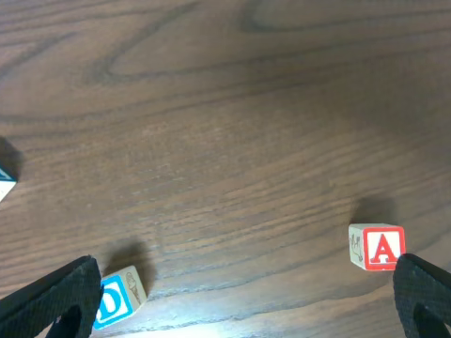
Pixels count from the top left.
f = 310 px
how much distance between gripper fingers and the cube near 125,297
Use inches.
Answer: Around 6 inches, I'd say.
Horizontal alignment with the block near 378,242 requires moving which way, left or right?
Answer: Pretty sure it's right.
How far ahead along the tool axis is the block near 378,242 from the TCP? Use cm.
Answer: Approx. 10 centimetres.
